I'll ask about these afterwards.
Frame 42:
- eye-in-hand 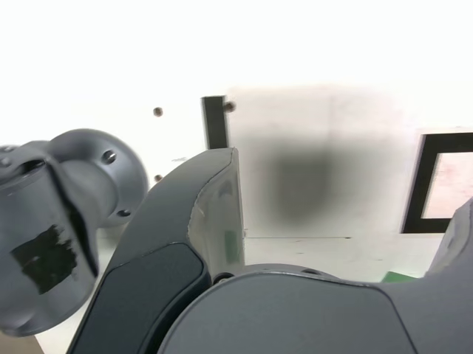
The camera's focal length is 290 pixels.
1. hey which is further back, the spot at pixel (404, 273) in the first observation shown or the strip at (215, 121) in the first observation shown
The spot at pixel (404, 273) in the first observation shown.
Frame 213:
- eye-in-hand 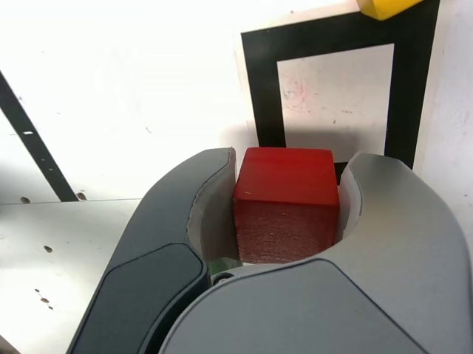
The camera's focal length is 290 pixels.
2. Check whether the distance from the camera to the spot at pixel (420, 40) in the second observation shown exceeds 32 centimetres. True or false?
False.
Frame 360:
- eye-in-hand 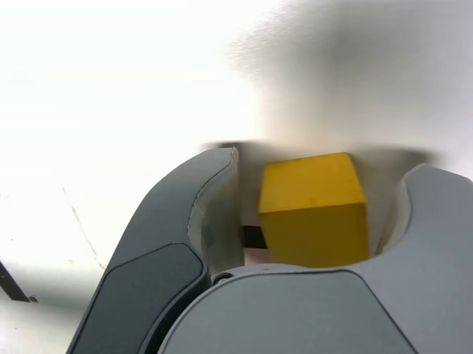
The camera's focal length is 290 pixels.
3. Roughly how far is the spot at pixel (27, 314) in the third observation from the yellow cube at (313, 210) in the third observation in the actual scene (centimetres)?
Roughly 30.8 centimetres.
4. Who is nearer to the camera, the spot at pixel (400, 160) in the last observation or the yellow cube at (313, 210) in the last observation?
The yellow cube at (313, 210) in the last observation.
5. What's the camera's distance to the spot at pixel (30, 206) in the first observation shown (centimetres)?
Roughly 17.6 centimetres.
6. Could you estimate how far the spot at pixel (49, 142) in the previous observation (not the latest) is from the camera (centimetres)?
Roughly 22.7 centimetres.
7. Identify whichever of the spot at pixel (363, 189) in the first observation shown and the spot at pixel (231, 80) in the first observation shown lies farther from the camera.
The spot at pixel (363, 189) in the first observation shown.
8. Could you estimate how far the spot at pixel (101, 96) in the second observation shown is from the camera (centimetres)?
Roughly 19.7 centimetres.
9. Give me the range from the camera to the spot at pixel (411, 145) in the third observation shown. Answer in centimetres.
Roughly 13.0 centimetres.
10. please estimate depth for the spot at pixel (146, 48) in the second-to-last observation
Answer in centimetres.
Roughly 17.4 centimetres.
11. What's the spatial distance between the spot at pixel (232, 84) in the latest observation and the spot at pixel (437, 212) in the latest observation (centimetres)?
Roughly 9.1 centimetres.
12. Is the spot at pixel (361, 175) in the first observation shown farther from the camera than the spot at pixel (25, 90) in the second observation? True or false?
True.
